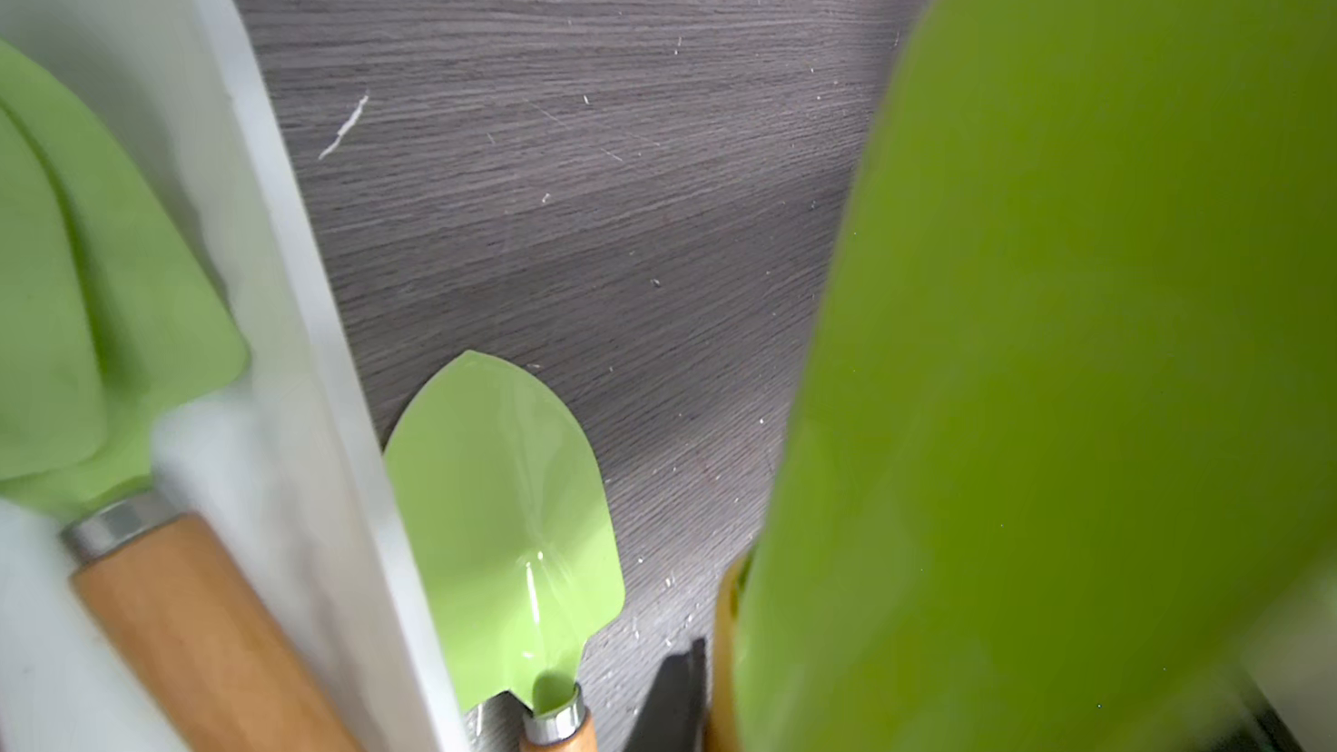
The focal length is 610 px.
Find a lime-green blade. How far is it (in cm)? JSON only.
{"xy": [495, 473], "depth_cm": 18.7}
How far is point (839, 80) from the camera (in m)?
0.353
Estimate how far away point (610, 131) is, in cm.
23.6
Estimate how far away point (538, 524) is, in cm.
19.3
